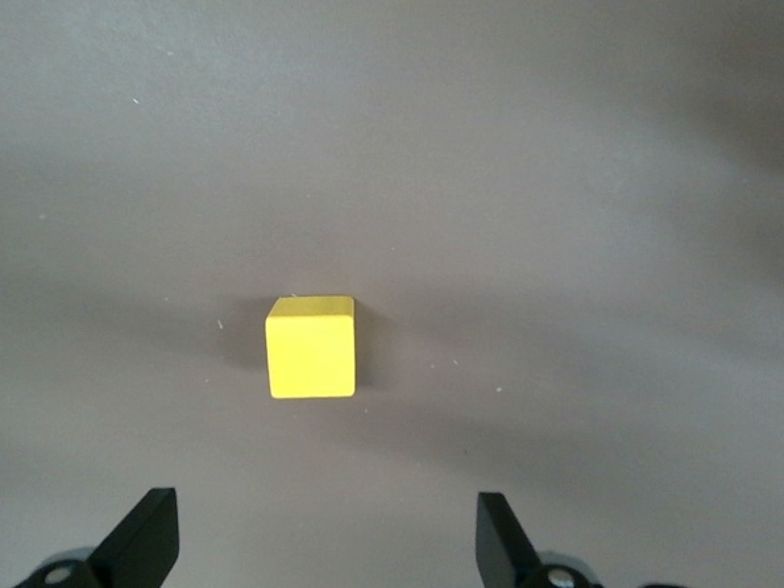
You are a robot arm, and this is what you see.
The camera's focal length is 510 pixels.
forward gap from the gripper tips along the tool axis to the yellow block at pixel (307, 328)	13 centimetres
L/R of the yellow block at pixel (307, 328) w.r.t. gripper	Left
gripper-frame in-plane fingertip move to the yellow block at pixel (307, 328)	Left 2 centimetres, then up 4 centimetres
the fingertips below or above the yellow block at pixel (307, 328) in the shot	Below
